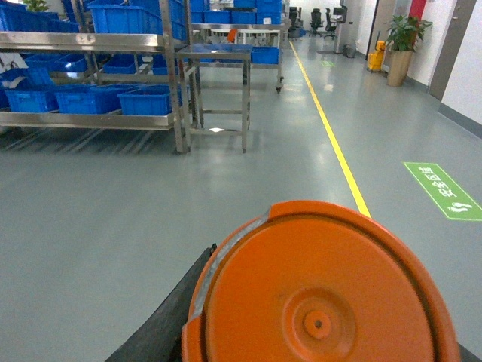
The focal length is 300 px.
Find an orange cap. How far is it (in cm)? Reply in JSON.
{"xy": [320, 289], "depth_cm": 7.4}
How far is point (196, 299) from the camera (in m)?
0.076
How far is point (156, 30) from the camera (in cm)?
214.2
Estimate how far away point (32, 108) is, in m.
2.345
